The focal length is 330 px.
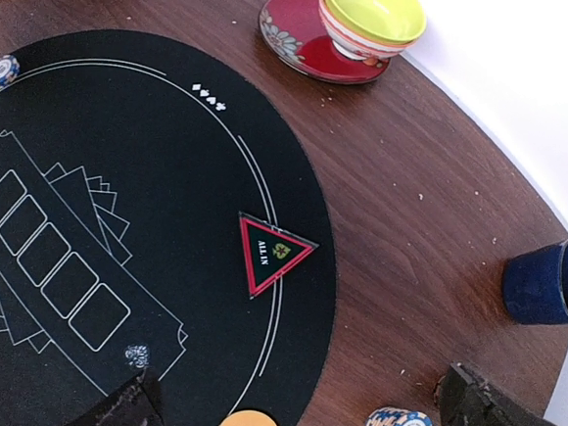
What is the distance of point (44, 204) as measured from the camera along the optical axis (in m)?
0.231

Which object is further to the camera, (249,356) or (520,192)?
(520,192)

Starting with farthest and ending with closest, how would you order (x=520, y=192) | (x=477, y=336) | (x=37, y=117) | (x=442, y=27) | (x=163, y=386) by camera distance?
(x=520, y=192)
(x=442, y=27)
(x=477, y=336)
(x=37, y=117)
(x=163, y=386)

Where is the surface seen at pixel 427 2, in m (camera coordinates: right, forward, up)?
(0.170, 0.320, 0.256)

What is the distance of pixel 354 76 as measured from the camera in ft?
1.041

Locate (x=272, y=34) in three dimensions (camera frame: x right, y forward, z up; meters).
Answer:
(-0.014, 0.322, 0.191)

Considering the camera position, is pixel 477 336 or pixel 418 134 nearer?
pixel 477 336

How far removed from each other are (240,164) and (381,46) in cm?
17.4

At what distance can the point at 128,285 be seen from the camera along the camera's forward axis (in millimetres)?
232

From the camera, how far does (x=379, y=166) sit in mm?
316

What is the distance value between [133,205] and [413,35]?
0.309 m

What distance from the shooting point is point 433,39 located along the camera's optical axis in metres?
0.352

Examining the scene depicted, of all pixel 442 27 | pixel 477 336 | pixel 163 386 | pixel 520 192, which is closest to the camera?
pixel 163 386

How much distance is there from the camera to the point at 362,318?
0.878 feet

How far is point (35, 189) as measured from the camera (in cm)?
23.2

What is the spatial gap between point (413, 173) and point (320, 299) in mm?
164

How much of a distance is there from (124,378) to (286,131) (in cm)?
25.1

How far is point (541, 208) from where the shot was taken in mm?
366

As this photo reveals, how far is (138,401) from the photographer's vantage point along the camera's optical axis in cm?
7.8

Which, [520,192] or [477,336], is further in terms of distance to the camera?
[520,192]

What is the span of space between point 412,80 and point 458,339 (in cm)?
30.3

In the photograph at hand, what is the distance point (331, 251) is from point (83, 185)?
0.218 meters

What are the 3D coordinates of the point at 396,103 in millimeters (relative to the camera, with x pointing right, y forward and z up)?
(126, 348, 125)
